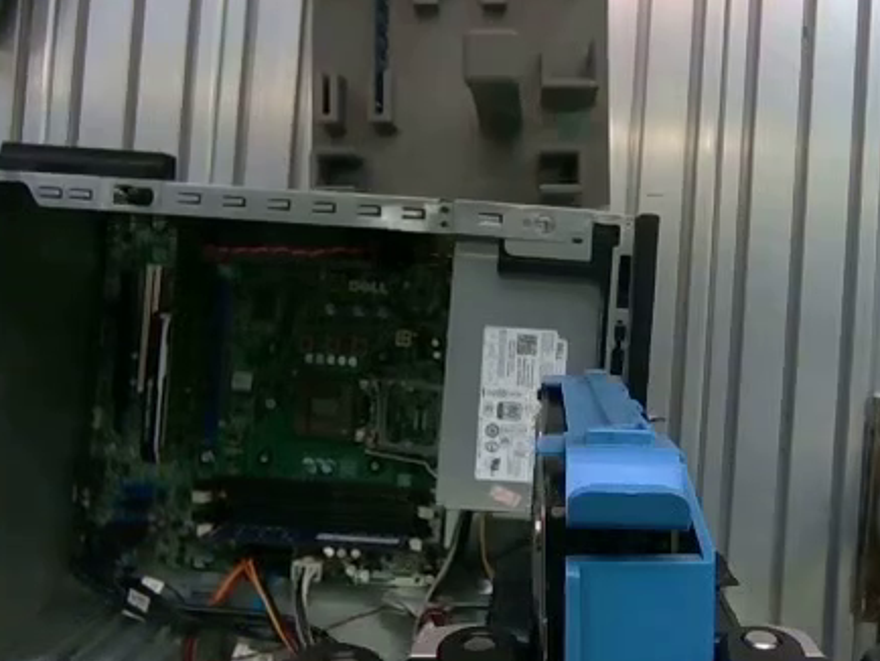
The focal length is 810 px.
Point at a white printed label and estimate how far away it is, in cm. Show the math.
Position in the image: (520, 355)
Edges: (516, 480), (526, 329)
Size in pixels = sqrt((526 - 516)^2 + (480 - 329)^2) = 151 px
Real size ≈ 7.7 cm
Distance = focal length * real size / size in pixels = 810 * 7.7 / 151 = 41.3 cm
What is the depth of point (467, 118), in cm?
56.5
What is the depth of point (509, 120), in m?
0.557
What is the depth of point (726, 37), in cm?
57.9
